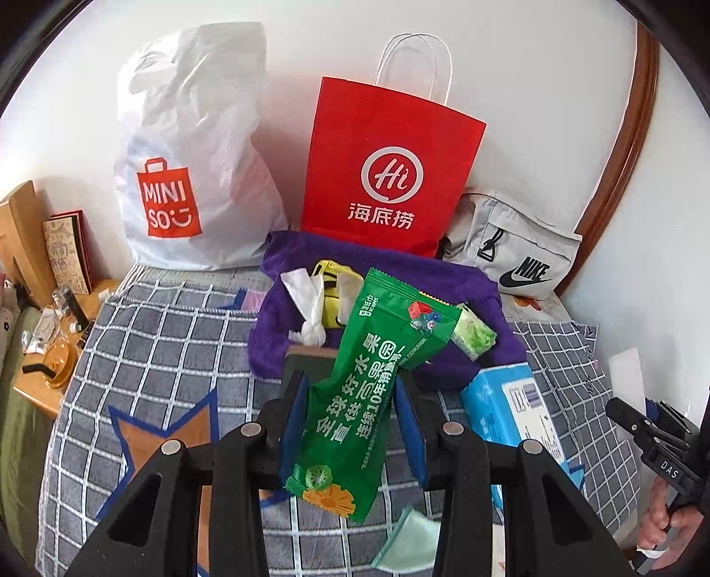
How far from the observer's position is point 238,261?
0.35 meters

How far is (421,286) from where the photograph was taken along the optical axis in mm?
428

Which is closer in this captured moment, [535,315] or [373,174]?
[373,174]

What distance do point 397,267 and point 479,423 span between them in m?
0.26

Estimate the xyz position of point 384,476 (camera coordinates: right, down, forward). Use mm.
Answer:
(33, 161, 226)

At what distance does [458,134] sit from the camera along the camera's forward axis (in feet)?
0.96

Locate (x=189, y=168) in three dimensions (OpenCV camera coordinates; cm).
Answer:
(-16.5, -14.3, 21.7)

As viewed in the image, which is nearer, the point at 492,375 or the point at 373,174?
the point at 492,375

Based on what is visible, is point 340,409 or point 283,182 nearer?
point 340,409

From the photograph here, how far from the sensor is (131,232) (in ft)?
0.94

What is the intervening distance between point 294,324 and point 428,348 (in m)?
0.20

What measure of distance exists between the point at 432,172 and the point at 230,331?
0.34 metres

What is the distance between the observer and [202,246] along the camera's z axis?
0.981 ft

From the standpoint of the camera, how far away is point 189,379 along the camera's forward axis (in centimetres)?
24.7

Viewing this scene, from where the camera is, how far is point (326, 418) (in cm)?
10.8

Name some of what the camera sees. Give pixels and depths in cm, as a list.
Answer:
- white knotted rag [310, 306]: 30.0 cm
- red paper bag [386, 164]: 32.5 cm
- grey Nike pouch [514, 248]: 41.9 cm
- purple cloth [465, 283]: 43.6 cm
- white Miniso bag [190, 177]: 22.4 cm
- small green tissue pack [475, 337]: 34.7 cm

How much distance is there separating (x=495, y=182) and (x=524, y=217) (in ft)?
0.39

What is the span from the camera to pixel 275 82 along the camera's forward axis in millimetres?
308
